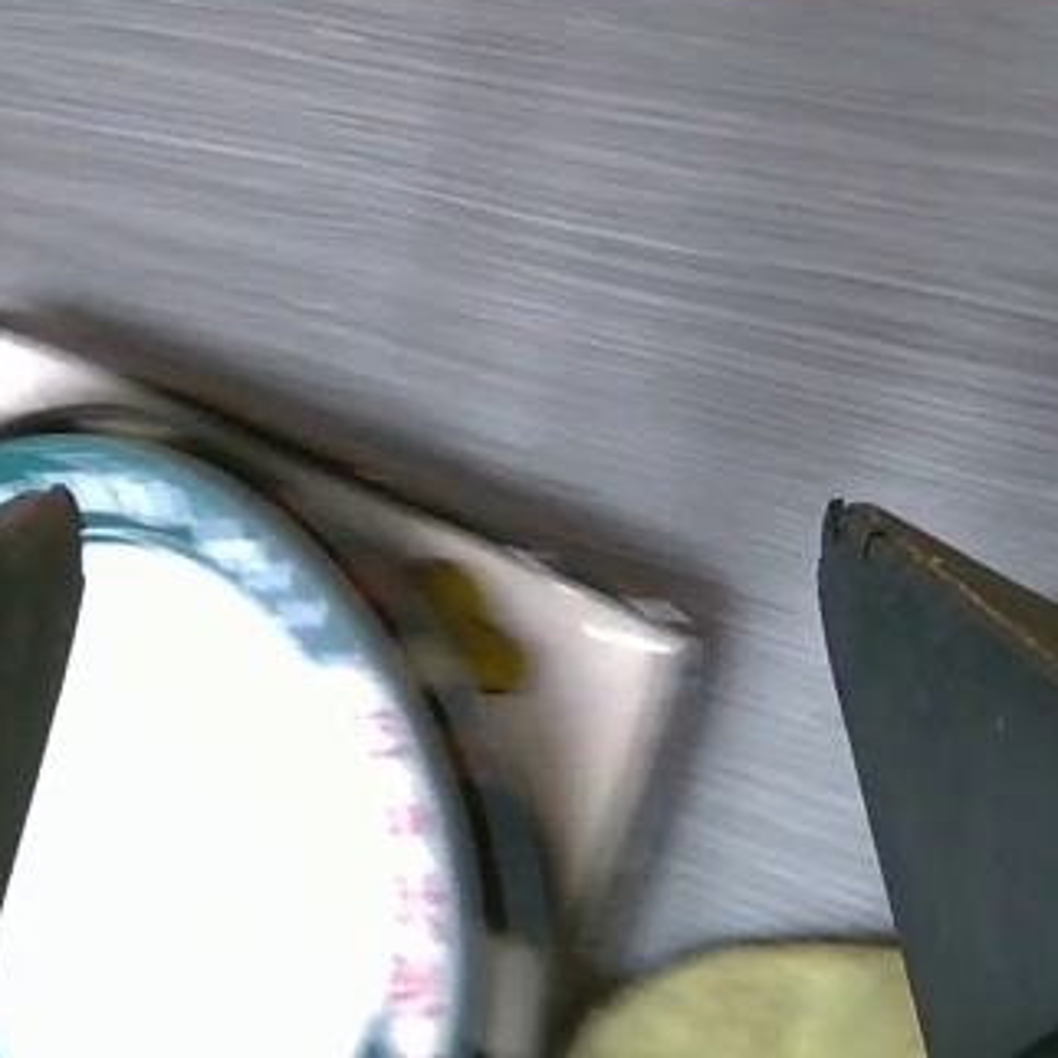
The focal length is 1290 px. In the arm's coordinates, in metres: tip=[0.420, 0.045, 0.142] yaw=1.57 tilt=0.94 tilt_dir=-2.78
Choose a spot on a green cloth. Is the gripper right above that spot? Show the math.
Green cloth: pixel (757, 1049)
Spot straight below the gripper: (725, 454)
Error right in the picture ≈ 0.010 m
Error up in the picture ≈ -0.119 m
Picture right, in the arm's axes = (cos(yaw), sin(yaw)) = (cos(1.57), sin(1.57)) = (0.001, 1.000)
Picture up, in the arm's axes = (-sin(yaw), cos(yaw)) = (-1.000, 0.001)
Move = error right · picture right + error up · picture up = 0.010 · (0.001, 1.000) + (-0.119) · (-1.000, 0.001) = (0.119, 0.010) m
Target = tip + move = (0.420, 0.045) + (0.119, 0.010) = (0.539, 0.055) m
Length of the move = √(0.119² + 0.010²) = 0.119 m
Lined up (within 0.02 m)? 0.119 ≥ 0.02, so no
